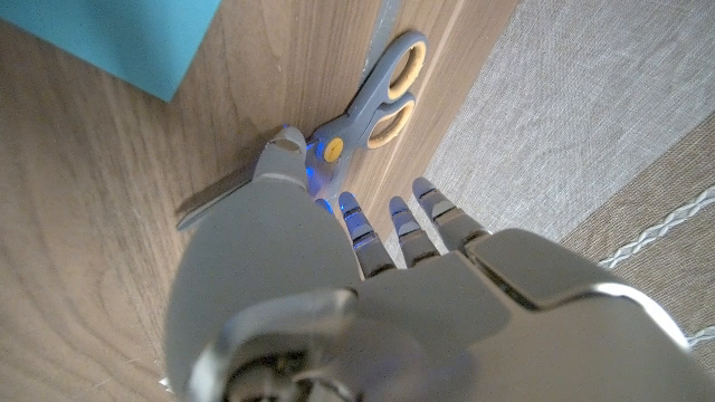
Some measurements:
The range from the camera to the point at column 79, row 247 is 10.0 centimetres.
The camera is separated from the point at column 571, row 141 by 31.3 centimetres.
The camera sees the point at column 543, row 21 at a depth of 29.7 centimetres.
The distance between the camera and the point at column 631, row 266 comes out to 31.2 centimetres.
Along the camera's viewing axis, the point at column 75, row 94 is 7.4 centimetres out.
